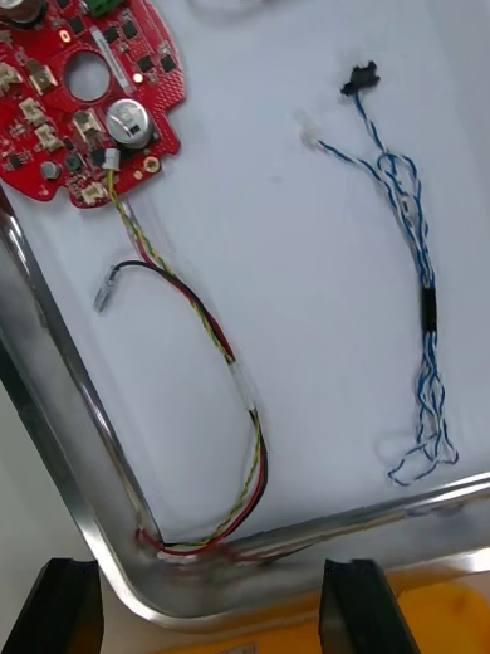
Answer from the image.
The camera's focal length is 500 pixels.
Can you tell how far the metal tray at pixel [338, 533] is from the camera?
239 millimeters.
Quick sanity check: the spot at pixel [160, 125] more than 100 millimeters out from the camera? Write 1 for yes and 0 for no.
1
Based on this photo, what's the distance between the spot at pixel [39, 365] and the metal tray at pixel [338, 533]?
161 millimeters.
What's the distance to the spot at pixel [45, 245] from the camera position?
219 millimeters.
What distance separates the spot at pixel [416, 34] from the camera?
189 millimeters.
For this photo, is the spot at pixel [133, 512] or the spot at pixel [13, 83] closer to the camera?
The spot at pixel [13, 83].
